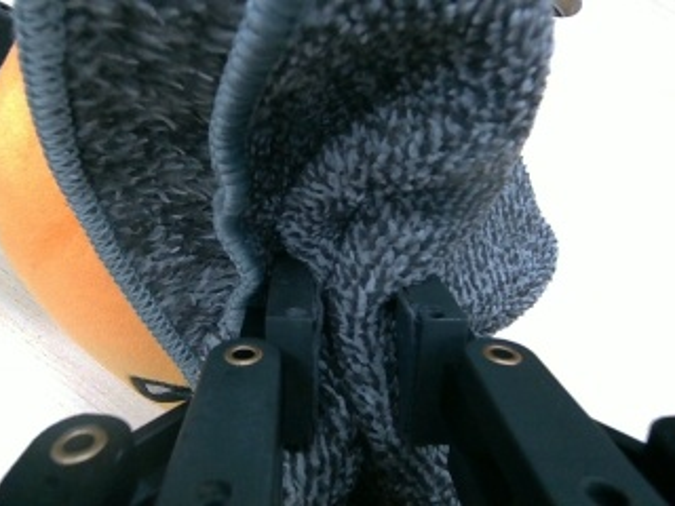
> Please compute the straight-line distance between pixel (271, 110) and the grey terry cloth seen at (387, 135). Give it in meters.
0.020 meters
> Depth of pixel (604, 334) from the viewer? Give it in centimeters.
21.4 centimeters
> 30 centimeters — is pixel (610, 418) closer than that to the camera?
yes
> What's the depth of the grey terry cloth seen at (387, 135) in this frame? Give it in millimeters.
79 millimeters
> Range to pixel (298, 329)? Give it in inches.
2.9 inches
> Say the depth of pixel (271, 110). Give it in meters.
0.072 meters
